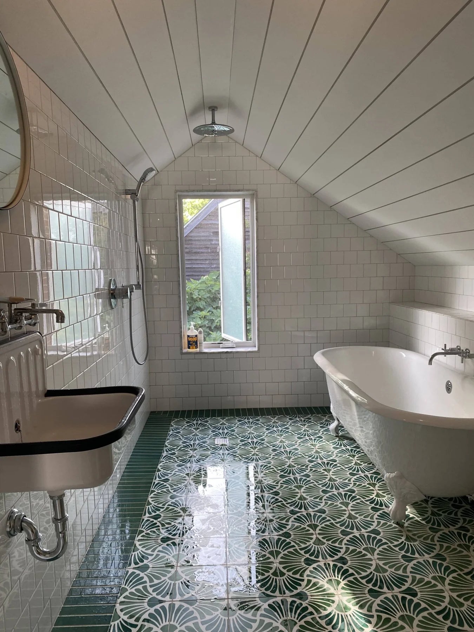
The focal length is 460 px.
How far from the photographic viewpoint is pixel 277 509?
9.05 feet

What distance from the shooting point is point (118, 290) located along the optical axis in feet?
10.4

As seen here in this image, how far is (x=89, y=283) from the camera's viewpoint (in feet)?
8.50

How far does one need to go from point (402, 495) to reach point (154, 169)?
9.85 feet

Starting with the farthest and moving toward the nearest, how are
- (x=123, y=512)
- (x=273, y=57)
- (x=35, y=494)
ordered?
(x=123, y=512) > (x=273, y=57) > (x=35, y=494)

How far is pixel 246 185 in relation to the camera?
4.36 meters

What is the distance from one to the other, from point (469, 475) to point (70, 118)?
9.07ft

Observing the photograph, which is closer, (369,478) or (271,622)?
(271,622)

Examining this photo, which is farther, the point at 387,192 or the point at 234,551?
the point at 387,192

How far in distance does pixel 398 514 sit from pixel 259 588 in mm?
941

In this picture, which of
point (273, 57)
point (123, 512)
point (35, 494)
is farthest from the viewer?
point (123, 512)

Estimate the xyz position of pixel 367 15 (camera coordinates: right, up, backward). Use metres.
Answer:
(0.47, 1.07, -1.63)

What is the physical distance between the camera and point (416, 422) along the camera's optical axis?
2314 mm

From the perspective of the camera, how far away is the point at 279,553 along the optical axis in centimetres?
234

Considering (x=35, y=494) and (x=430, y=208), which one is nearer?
(x=35, y=494)

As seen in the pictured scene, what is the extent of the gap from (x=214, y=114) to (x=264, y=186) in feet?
3.22

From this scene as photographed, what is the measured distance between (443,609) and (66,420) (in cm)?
176

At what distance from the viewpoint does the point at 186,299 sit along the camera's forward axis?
4633mm

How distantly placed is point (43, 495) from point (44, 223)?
1.11 m

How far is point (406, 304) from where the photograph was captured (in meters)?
4.30

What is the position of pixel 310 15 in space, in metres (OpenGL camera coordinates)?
(0.29, 1.19, -1.81)

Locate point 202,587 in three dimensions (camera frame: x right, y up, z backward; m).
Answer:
(-0.16, -1.24, -2.10)

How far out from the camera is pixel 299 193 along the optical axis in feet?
14.3
